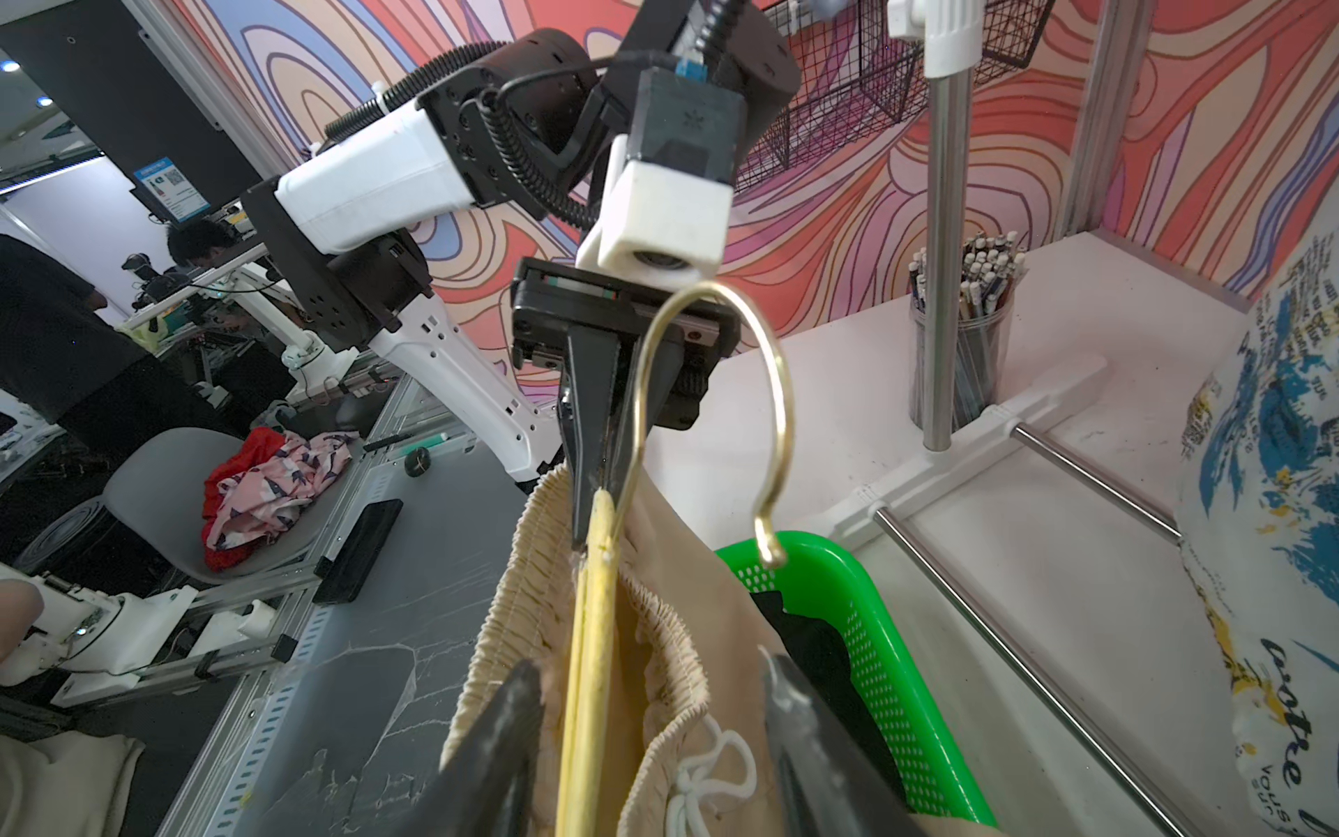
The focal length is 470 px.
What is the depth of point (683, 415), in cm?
24.4
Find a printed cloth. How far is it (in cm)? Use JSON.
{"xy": [267, 495], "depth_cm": 98.0}
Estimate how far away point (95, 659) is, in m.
0.69
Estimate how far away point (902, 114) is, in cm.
60.9
